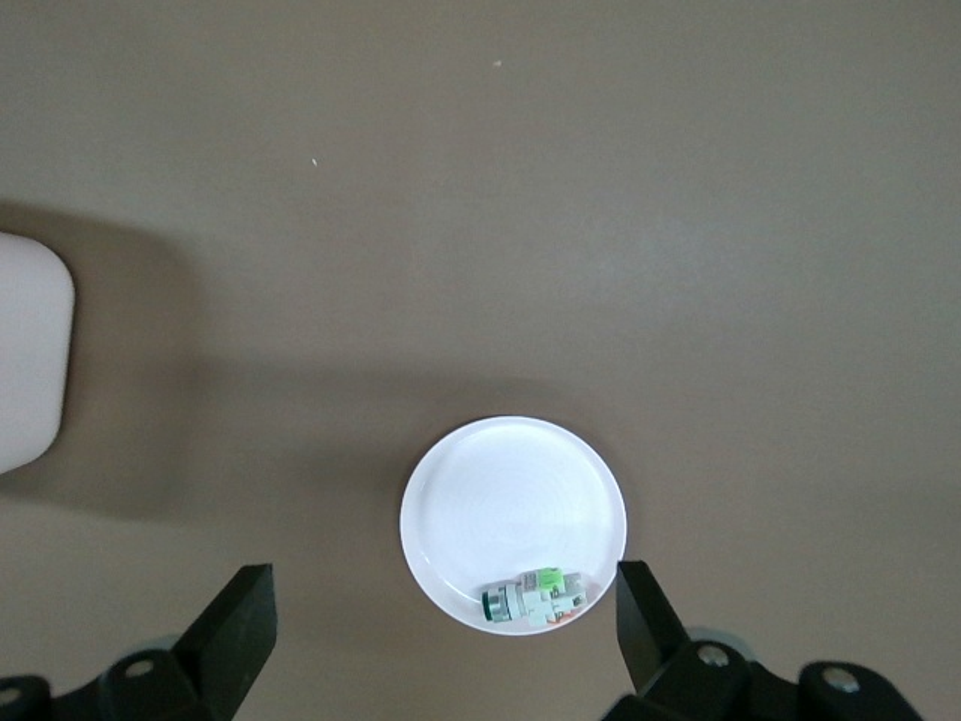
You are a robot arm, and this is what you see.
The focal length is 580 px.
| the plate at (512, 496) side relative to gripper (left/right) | Right. |
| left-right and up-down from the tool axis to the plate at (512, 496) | Right: 3.8 cm; down: 8.8 cm. |
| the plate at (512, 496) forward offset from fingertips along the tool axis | 31.3 cm. |
